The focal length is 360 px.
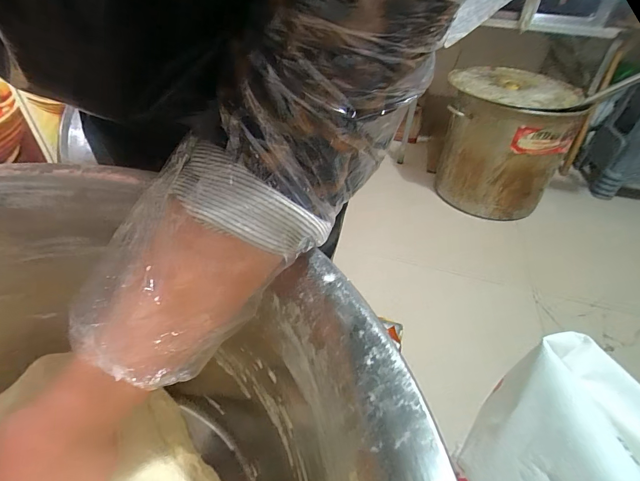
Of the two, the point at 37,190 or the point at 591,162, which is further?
the point at 591,162

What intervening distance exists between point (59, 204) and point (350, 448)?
337mm

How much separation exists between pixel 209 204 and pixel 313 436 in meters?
0.17

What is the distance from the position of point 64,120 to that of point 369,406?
1.24 m

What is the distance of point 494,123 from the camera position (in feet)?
4.80

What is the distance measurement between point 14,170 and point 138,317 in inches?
9.44

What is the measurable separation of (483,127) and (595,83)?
54.2 cm

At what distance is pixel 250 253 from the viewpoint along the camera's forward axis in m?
0.20

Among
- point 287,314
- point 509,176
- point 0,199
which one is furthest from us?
point 509,176

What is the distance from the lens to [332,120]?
0.584 ft

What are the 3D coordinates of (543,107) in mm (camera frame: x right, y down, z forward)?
(866, -515, 1379)

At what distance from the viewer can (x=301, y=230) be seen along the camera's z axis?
200 millimetres

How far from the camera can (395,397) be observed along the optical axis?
174mm

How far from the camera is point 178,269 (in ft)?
0.64

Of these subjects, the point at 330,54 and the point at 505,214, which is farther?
the point at 505,214

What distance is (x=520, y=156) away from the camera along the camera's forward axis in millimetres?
1459

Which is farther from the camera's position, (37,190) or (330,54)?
(37,190)

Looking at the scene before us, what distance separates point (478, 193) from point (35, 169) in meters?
1.60

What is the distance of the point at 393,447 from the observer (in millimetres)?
159

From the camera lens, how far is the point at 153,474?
0.31m

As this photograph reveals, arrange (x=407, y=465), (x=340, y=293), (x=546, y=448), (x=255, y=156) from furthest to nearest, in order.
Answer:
(x=546, y=448) > (x=340, y=293) > (x=255, y=156) > (x=407, y=465)

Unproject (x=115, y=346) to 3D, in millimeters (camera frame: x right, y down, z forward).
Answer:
(-113, 58, 196)

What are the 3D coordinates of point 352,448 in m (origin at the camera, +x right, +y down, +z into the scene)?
(0.016, 0.103, 0.177)
